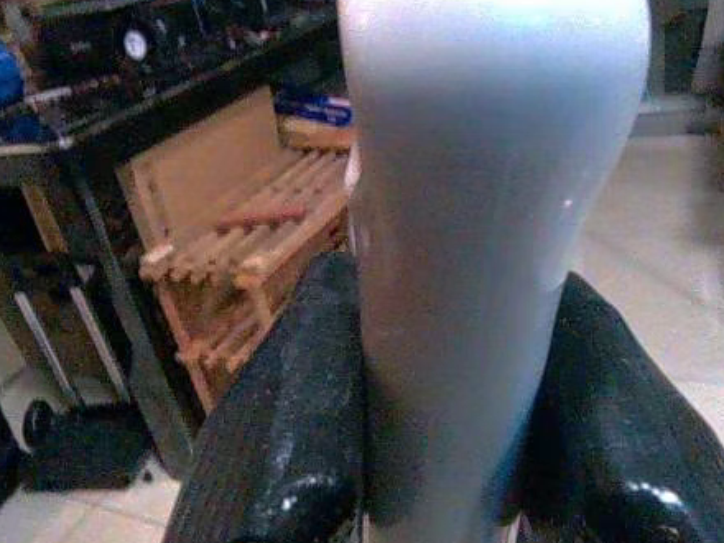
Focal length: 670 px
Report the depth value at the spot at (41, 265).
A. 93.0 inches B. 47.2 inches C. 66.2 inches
B
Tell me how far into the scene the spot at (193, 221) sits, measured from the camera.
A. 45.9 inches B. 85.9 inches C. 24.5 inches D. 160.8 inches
A
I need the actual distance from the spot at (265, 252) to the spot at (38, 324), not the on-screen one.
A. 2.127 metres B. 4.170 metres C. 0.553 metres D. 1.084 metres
C
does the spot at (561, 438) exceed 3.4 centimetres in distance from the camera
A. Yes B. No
A
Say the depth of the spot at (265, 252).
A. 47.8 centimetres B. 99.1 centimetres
B
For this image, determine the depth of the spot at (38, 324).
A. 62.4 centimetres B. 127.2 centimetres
B
